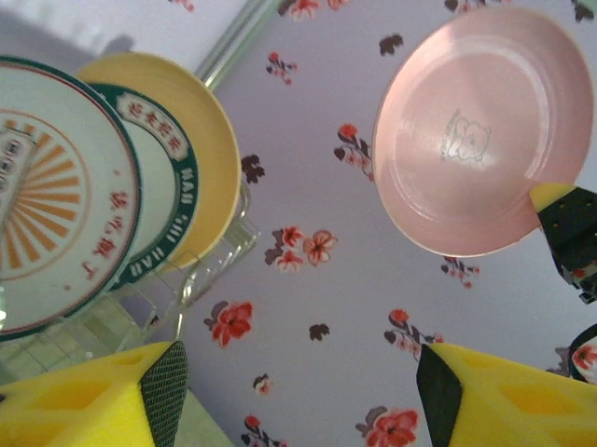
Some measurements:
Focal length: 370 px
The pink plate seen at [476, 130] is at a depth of 12.4 inches.
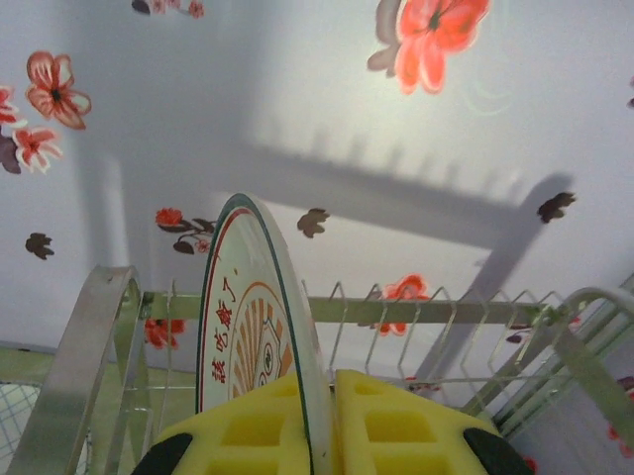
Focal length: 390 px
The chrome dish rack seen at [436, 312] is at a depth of 13.2 inches.
